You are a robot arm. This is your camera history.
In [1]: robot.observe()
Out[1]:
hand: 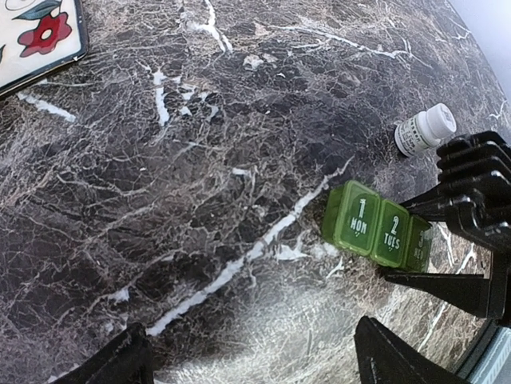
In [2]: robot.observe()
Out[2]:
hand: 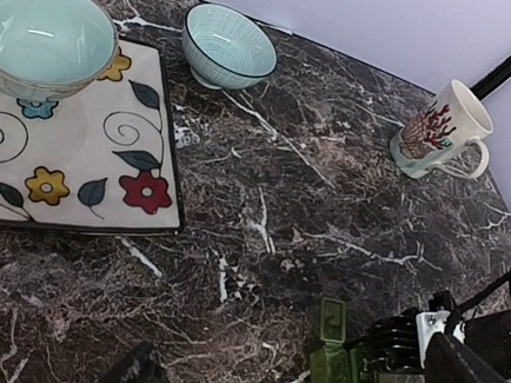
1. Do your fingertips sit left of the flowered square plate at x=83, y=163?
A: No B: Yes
A: No
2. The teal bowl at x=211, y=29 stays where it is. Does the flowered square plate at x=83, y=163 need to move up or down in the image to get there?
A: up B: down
A: up
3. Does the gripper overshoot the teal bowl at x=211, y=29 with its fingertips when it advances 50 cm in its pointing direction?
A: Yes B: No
A: Yes
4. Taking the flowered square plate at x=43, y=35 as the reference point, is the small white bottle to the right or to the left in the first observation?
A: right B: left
A: right
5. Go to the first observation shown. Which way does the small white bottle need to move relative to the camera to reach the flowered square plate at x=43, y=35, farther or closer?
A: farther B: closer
B: closer
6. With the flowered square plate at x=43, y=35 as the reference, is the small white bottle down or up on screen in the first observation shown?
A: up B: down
B: down
